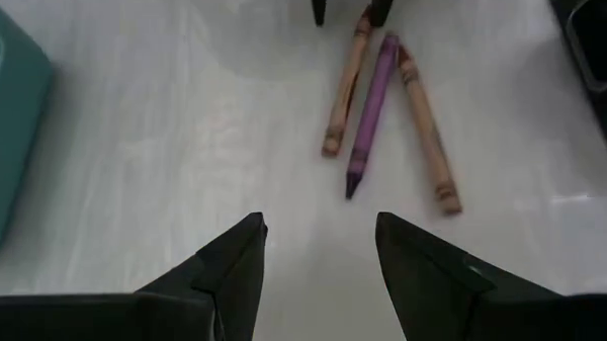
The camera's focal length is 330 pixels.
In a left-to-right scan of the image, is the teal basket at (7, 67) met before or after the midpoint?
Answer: before
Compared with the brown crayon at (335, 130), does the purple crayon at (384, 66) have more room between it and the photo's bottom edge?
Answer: yes
